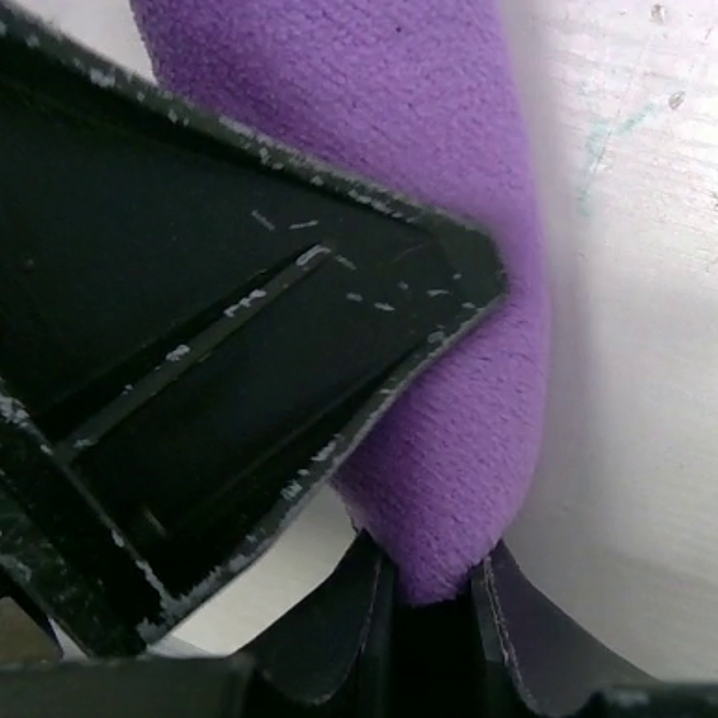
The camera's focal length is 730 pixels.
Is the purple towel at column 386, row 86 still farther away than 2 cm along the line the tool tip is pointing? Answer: Yes
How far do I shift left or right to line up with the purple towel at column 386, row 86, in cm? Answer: 0.8 cm to the left
